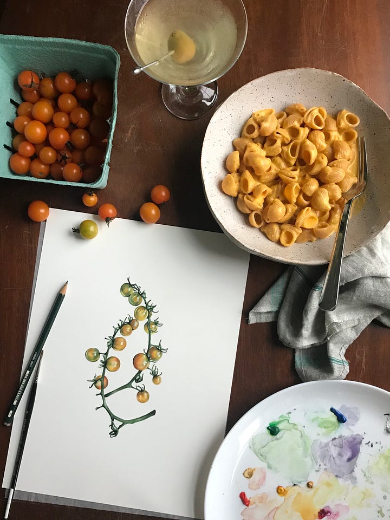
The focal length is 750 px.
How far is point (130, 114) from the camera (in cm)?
86.6
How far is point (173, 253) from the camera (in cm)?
85.6
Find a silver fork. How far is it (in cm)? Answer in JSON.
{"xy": [341, 233], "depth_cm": 79.1}
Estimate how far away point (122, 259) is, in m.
0.86
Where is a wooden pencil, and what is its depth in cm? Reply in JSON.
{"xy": [35, 354], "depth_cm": 83.9}
